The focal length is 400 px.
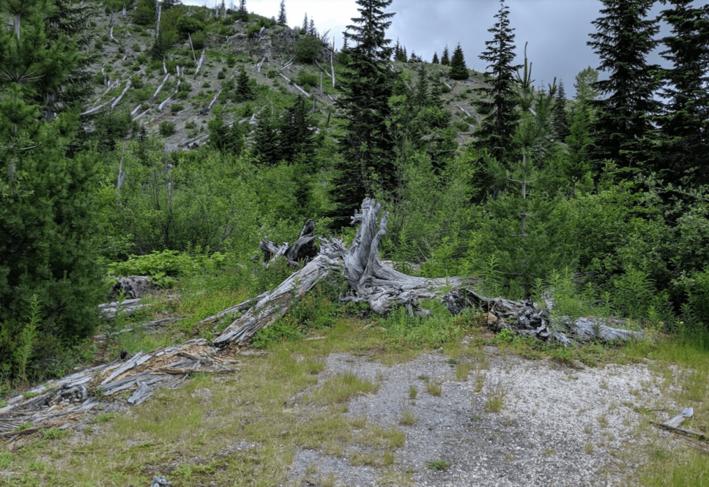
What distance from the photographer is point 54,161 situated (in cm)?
590

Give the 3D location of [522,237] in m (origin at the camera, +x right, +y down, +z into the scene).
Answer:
(3.57, -0.12, 8.56)

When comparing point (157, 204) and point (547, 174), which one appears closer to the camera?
point (547, 174)

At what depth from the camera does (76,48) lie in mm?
6582

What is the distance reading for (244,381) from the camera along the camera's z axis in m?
5.95

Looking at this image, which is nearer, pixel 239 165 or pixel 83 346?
pixel 83 346

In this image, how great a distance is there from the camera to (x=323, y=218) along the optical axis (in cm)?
1602

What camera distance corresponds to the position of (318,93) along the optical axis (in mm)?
61281

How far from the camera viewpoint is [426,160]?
1473 cm

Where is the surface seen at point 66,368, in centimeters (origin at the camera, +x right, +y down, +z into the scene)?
(-426, 185, 595)

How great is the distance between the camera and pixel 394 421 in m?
4.77

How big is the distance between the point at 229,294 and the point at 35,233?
14.2 ft

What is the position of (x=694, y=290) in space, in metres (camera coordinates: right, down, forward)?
(6.86, 0.95, 8.11)

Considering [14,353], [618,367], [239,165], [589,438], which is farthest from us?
[239,165]

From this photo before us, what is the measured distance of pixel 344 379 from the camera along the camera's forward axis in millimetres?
5867

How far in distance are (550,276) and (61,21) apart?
2099cm

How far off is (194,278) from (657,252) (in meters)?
10.8

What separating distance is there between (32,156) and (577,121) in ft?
123

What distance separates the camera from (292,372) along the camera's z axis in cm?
625

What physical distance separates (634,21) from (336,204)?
2061 cm

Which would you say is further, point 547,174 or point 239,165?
point 239,165

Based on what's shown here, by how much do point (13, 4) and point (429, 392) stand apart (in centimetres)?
864

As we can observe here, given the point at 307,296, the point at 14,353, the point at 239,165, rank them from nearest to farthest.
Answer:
the point at 14,353
the point at 307,296
the point at 239,165
